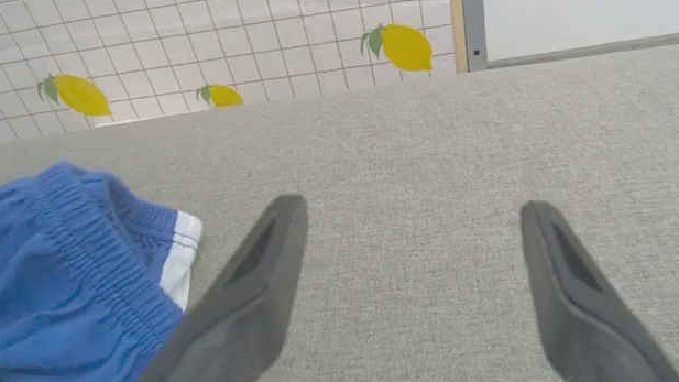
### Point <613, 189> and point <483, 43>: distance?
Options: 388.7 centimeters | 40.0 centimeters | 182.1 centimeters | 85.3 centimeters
85.3 centimeters

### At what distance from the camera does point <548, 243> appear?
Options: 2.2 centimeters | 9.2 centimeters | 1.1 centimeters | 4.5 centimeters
9.2 centimeters

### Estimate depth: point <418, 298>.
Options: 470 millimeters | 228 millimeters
228 millimeters

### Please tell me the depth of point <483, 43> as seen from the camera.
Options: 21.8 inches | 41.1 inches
41.1 inches

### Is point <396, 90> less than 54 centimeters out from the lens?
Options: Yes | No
Yes

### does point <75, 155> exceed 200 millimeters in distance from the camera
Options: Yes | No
Yes

